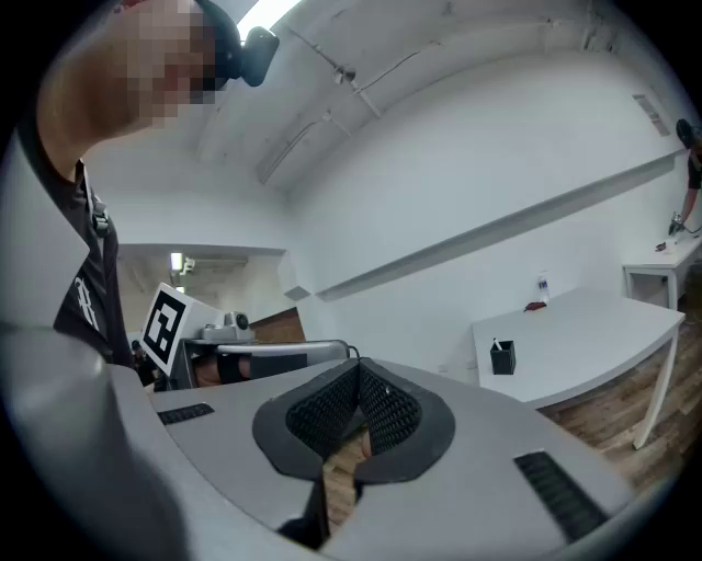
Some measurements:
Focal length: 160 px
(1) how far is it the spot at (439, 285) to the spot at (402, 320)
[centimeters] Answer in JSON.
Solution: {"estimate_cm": 42.9}
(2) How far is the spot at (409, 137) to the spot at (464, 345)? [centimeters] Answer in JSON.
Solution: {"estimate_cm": 172.1}
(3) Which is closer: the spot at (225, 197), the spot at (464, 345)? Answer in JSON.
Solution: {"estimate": "spot at (464, 345)"}
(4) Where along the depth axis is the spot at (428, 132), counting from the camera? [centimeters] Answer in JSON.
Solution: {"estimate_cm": 99.7}
